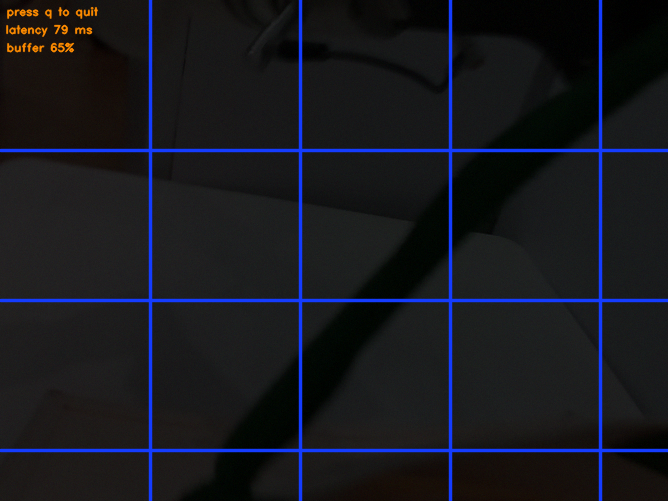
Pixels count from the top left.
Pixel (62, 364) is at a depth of 403 mm.
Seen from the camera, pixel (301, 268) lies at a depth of 572 mm.
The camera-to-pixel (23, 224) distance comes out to 522 mm.
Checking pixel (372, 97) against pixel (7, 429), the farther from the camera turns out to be pixel (372, 97).
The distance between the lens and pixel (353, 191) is 746 mm.
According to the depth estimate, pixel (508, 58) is 705 mm from the camera.
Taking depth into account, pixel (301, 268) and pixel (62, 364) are 226 mm apart.
